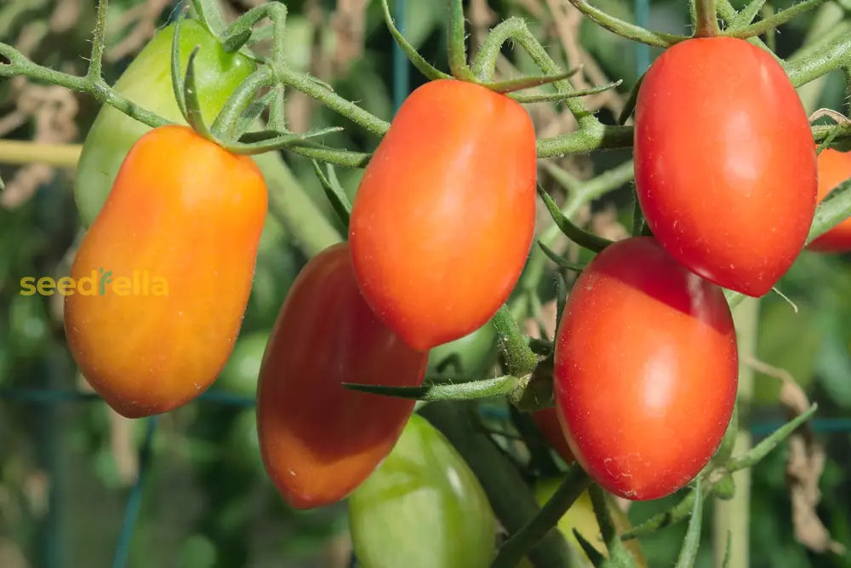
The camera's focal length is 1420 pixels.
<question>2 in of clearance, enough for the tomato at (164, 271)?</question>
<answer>yes</answer>
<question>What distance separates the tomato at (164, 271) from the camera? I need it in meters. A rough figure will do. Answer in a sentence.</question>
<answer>The tomato at (164, 271) has a depth from the camera of 0.27 m.</answer>
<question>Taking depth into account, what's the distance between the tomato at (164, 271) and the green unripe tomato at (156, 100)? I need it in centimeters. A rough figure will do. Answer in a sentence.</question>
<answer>In the real scene, the tomato at (164, 271) and the green unripe tomato at (156, 100) are separated by 7 cm, point to point.</answer>
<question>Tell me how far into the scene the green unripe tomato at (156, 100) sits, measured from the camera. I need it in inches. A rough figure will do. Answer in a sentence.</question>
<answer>Looking through the camera, the green unripe tomato at (156, 100) is about 13 in away.</answer>
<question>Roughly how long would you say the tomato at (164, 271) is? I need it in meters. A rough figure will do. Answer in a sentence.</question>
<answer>In real life, the tomato at (164, 271) is about 0.05 m long.</answer>
